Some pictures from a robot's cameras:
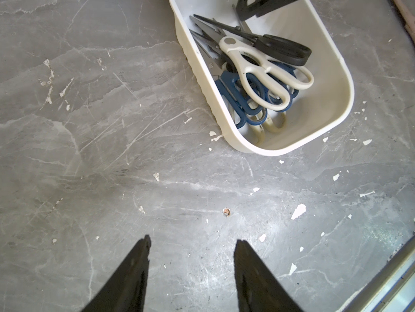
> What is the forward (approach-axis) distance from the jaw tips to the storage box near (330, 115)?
14.3 centimeters
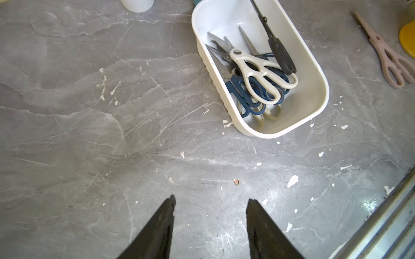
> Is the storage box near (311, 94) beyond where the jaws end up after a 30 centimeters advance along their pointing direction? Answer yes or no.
no
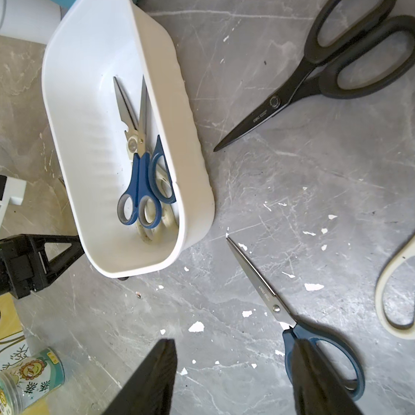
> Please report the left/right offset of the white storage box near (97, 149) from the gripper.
16.6 centimeters left
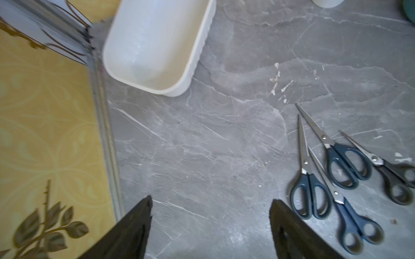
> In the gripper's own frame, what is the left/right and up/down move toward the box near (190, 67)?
2.9 centimeters left, 5.9 centimeters up
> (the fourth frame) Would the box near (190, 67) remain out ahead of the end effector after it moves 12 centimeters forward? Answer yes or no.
yes
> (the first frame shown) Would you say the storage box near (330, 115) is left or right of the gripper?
right
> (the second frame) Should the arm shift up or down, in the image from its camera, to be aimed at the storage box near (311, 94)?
up
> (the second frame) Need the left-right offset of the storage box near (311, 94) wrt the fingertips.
17.4 centimeters right
